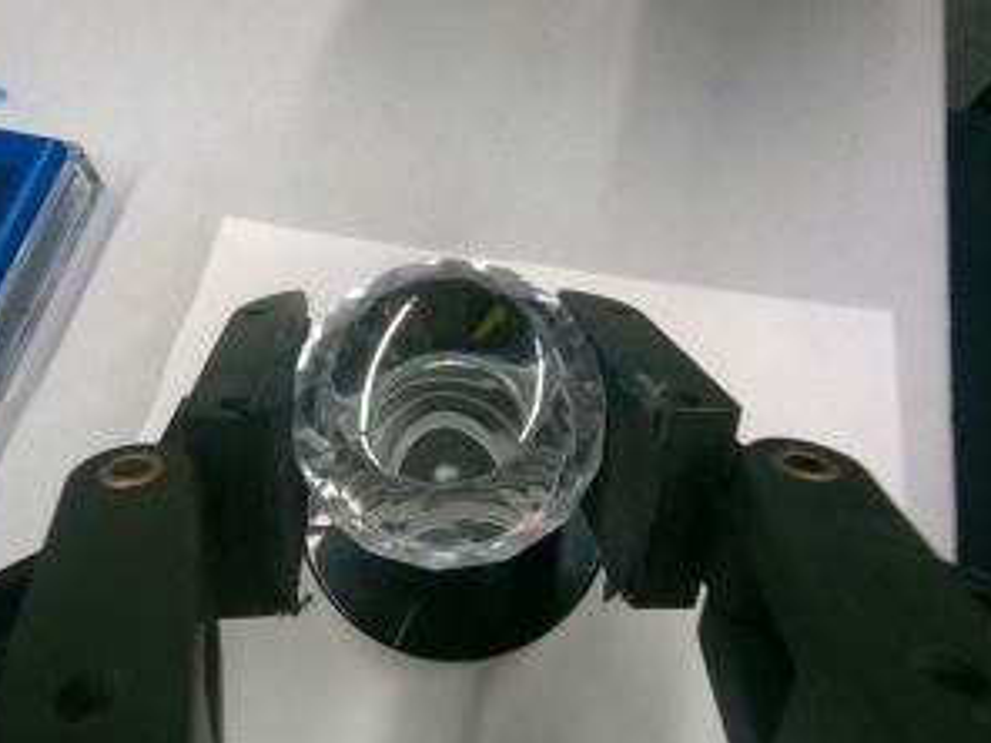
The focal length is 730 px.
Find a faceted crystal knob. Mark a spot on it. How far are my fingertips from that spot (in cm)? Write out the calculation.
Where the fingertips would meet: pixel (428, 371), depth ≈ 10.8 cm
Faceted crystal knob: pixel (487, 333), depth ≈ 8.8 cm
Forward = object depth - fingertip depth = 8.8 - 10.8 = -2.0 cm
Right of the fingertips ≈ 0.6 cm
Down from the fingertips ≈ -0.4 cm
Total distance = sqrt(forward^2 + right^2 + down^2) = sqrt((-2.0)^2 + 0.6^2 + (-0.4)^2) = 2.1 cm
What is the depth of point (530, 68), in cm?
17.5
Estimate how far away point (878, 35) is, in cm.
17.2
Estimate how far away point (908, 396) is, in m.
0.140
